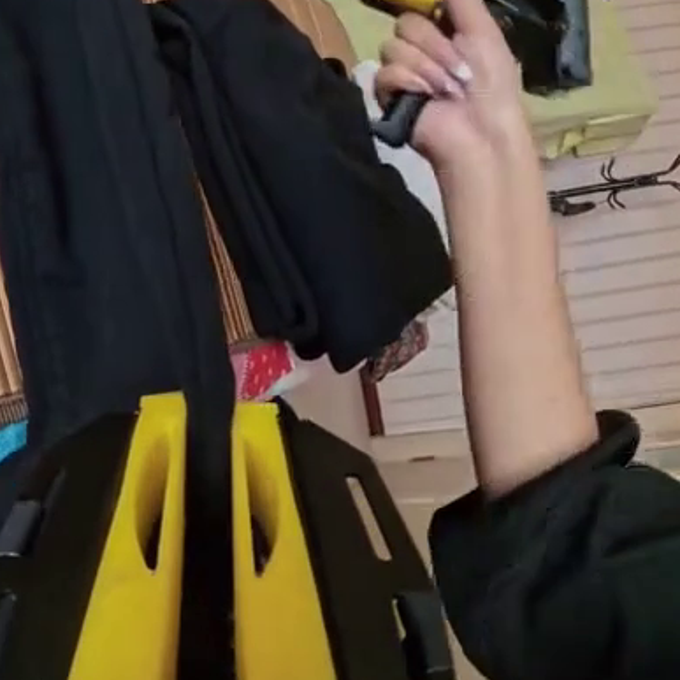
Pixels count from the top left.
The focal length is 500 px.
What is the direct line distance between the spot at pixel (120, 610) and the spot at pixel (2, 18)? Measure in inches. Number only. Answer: 13.3
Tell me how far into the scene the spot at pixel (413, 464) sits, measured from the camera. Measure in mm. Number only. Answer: 2731
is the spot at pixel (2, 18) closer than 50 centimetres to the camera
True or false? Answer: True.
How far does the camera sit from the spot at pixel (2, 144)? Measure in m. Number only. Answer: 0.233
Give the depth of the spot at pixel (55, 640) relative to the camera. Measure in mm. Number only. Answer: 54
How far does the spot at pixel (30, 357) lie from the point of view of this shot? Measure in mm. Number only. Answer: 226
